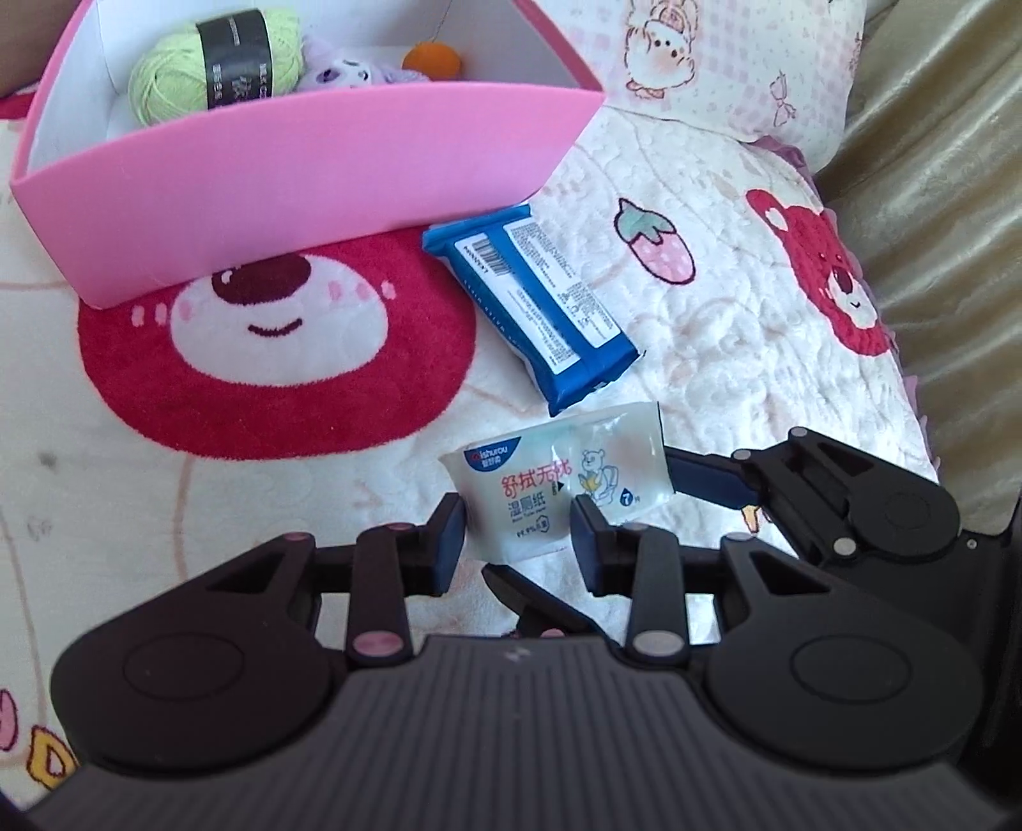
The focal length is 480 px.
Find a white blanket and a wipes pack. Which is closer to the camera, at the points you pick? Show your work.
White blanket: at (175, 506), depth ≈ 16.4 cm
Wipes pack: at (523, 284), depth ≈ 25.7 cm
Comparison: 16.4 < 25.7
Answer: white blanket
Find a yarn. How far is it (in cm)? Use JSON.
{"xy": [168, 79], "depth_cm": 16.7}
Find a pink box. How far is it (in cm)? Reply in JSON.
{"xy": [133, 211], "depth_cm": 13.8}
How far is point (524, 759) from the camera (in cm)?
4.1
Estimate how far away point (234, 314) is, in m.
0.206
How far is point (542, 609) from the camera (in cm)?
13.0
